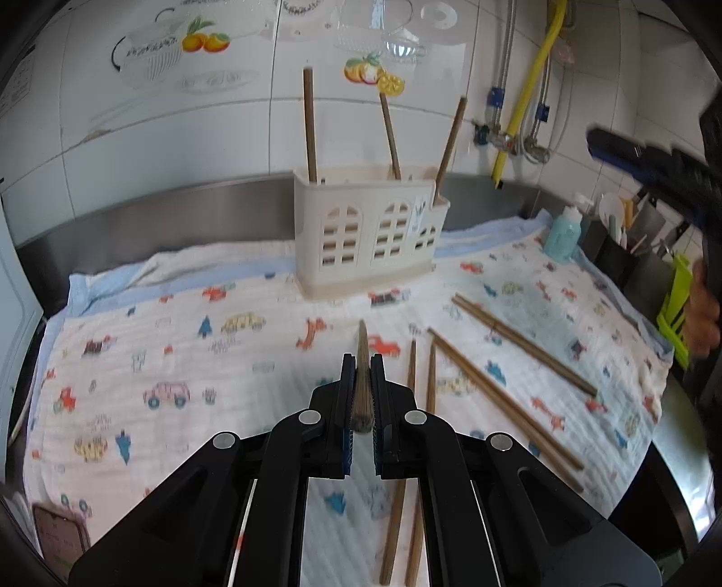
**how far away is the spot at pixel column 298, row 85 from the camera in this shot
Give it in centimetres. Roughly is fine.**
29 cm

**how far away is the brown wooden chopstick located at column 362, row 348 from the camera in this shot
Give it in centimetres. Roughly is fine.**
27 cm

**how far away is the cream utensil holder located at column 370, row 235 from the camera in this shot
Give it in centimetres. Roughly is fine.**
30 cm

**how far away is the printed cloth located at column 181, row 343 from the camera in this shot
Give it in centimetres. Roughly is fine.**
25 cm

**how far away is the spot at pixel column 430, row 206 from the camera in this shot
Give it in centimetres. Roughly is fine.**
31 cm

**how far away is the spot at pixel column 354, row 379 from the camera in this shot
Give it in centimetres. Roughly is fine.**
11 cm

